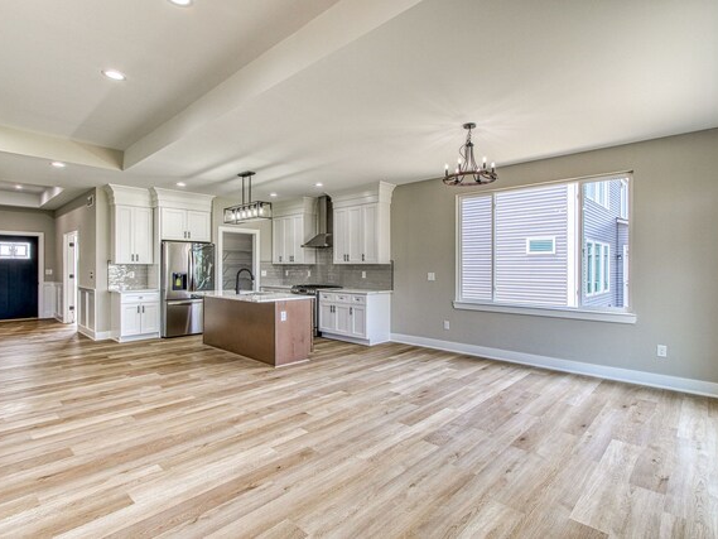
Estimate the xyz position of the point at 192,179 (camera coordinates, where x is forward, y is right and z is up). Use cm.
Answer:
(600, -246, 133)

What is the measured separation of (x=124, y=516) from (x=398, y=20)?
2901mm

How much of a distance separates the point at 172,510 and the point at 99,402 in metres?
2.14

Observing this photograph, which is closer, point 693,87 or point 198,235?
point 693,87

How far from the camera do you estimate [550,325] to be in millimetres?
4796

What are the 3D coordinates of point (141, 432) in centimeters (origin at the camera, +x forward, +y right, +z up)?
(302, -161, -121)

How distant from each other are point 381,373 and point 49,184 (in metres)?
6.06

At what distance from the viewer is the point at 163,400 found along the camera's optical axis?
3.70m

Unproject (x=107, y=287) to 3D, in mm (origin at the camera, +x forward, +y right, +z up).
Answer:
(6788, -4175, -296)

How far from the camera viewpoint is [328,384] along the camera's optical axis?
417 centimetres

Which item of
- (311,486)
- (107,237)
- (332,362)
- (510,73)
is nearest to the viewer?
(311,486)

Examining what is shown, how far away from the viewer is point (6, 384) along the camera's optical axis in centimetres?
424

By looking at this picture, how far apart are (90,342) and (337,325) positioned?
3930mm

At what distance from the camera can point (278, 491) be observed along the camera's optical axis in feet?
7.30

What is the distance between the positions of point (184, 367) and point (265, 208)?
219 cm

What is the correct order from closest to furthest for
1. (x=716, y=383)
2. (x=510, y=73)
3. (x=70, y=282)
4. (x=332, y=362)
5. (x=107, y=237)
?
(x=510, y=73) → (x=716, y=383) → (x=332, y=362) → (x=107, y=237) → (x=70, y=282)

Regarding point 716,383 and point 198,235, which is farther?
point 198,235

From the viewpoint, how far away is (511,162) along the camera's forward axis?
4.98 metres

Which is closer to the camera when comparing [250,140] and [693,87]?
[693,87]

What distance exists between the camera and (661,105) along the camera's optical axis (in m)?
3.22

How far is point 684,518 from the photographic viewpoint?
6.44ft

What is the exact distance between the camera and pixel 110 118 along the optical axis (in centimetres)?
421

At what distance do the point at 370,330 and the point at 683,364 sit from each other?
380 centimetres
